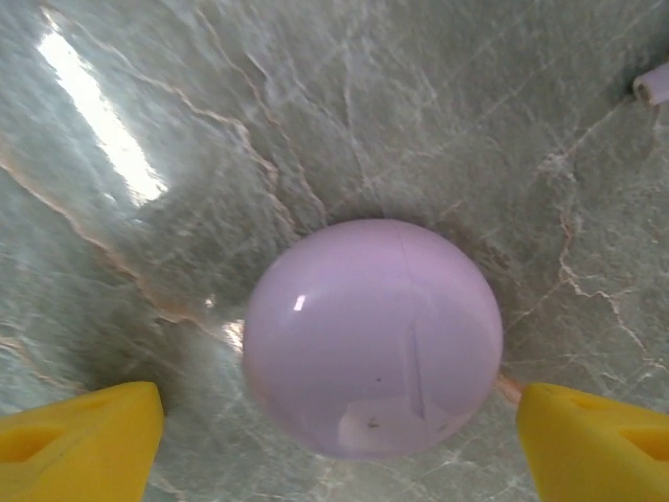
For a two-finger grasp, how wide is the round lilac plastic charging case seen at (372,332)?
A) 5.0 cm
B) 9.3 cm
A)
